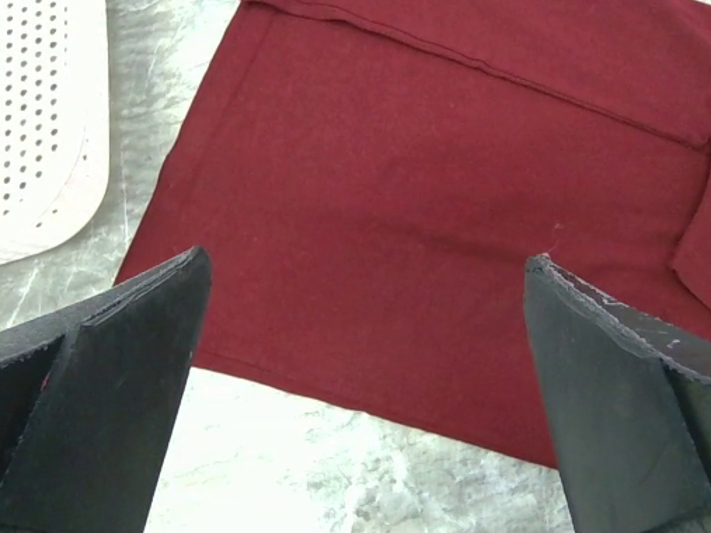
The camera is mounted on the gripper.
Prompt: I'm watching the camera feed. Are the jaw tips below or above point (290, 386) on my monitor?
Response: above

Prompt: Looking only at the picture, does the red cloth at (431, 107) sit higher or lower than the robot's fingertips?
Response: higher

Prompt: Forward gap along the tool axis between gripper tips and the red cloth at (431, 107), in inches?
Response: 8.5

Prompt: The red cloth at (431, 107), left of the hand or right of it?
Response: right

